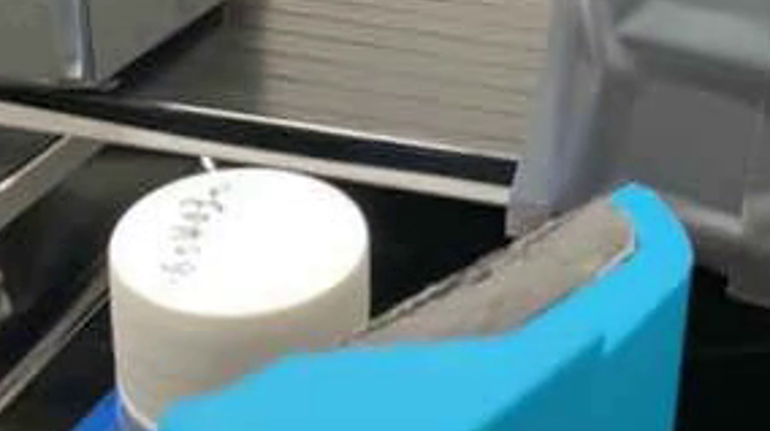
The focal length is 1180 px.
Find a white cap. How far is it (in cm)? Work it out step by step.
Pixel: (239, 267)
Edges: (115, 327), (359, 215)
Span in the image = √((359 − 115)² + (327 − 215)²) = 268 px
Real span ≈ 3.9 cm
Depth = focal length × real span / span in the image = 1180 × 3.9 / 268 = 17.2 cm
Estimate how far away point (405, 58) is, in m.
0.324
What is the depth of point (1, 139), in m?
0.438
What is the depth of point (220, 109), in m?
0.287
